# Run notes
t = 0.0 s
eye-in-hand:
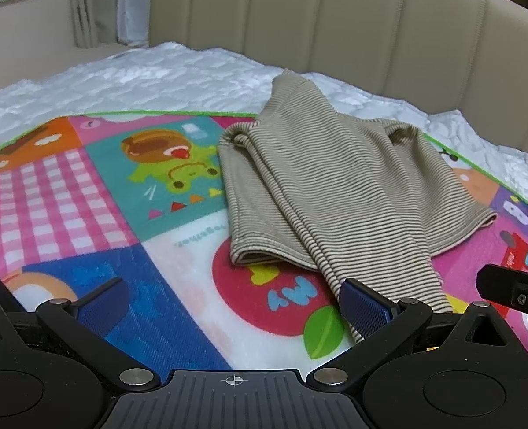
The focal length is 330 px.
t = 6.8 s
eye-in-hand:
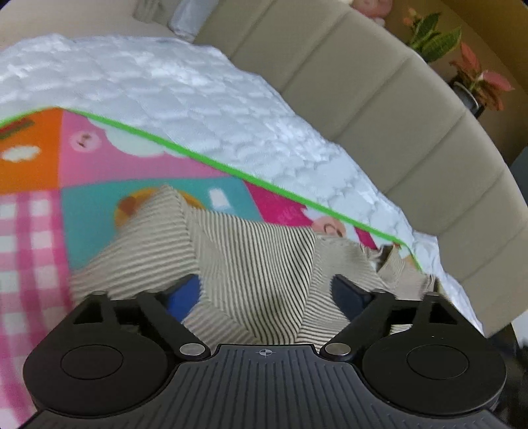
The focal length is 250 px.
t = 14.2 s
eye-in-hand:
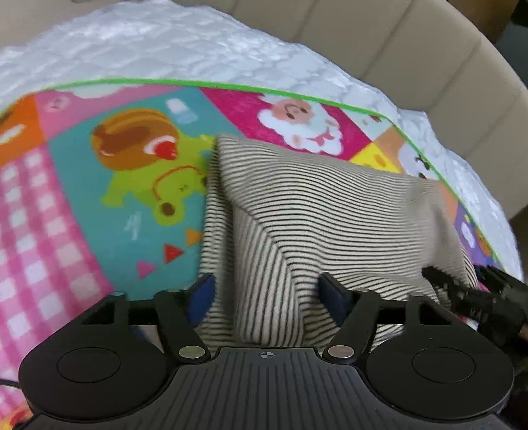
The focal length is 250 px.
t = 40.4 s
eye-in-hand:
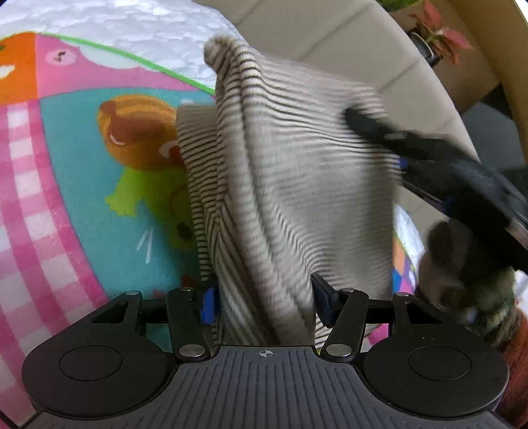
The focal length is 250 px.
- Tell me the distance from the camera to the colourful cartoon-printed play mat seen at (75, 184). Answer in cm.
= 11.4
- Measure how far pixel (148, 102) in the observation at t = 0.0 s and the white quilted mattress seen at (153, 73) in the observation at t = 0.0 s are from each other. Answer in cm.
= 16.4
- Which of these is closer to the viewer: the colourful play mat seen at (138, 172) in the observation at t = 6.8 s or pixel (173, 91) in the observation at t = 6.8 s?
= colourful play mat seen at (138, 172) in the observation at t = 6.8 s
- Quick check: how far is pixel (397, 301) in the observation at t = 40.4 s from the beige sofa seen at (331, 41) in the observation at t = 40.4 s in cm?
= 59.7
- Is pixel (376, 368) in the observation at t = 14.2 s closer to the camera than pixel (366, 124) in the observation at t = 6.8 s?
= Yes.
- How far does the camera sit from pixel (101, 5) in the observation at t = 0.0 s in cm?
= 123.0
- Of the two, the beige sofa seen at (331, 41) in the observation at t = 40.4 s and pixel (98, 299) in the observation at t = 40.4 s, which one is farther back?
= beige sofa seen at (331, 41) in the observation at t = 40.4 s
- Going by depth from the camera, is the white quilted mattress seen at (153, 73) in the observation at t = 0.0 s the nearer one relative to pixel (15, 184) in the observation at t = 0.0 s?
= No.
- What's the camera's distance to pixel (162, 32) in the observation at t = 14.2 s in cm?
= 35.6
